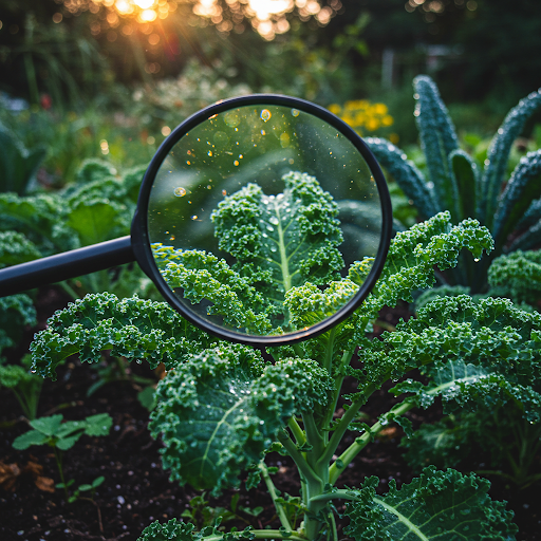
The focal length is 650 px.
What does the black magnifier frame measure across? Give it in centimeters. Just the number. 10
How far is the black magnifier frame from where the picture was taken? Give it in centimeters. Just the number. 24
